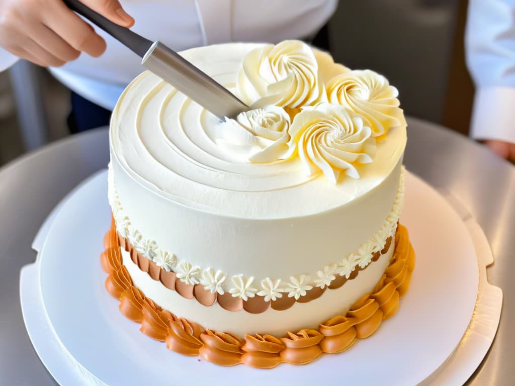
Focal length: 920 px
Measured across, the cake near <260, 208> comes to 23.8 cm.
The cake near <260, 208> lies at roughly 62.8 cm from the camera.
